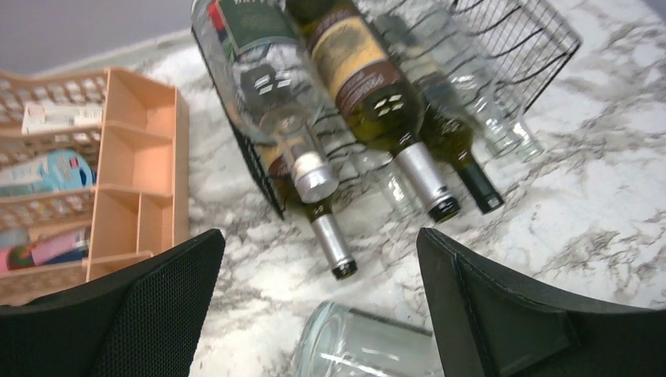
Between the wine bottle at x=317, y=211 and the rack at x=133, y=147, my fingertips are closest to the wine bottle.
